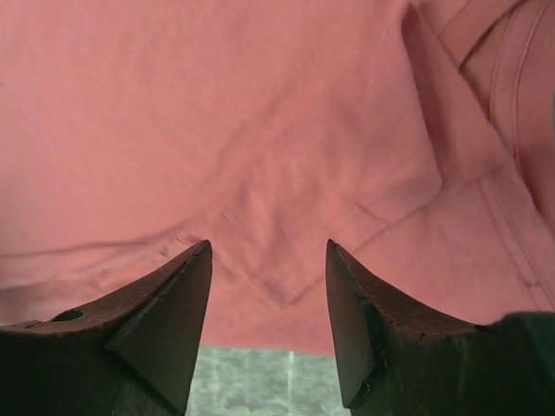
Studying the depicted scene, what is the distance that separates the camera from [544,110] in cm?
16.8

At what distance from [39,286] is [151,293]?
1.476 ft

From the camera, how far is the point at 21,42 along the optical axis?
0.35 meters

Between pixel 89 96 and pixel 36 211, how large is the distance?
0.17 metres

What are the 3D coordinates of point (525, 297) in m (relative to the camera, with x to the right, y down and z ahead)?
(0.128, 0.046, 0.189)

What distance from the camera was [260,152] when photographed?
9.84 inches

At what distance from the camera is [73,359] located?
0.175 feet

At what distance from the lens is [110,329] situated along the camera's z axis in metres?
0.07

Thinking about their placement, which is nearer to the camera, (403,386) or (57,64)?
(403,386)

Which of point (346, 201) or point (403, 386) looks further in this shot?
point (346, 201)

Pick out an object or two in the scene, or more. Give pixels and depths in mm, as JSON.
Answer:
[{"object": "shirt", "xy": [207, 104], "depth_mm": 262}]

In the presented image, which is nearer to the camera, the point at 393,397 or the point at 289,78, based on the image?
the point at 393,397

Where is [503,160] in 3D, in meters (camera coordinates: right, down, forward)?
(0.112, -0.024, 0.180)

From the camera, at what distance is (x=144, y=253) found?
1.097ft

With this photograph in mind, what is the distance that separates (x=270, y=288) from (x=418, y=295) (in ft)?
0.34

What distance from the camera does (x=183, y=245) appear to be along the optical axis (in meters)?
0.31

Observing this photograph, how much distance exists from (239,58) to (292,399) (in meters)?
0.25

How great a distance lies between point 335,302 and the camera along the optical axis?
0.12 m
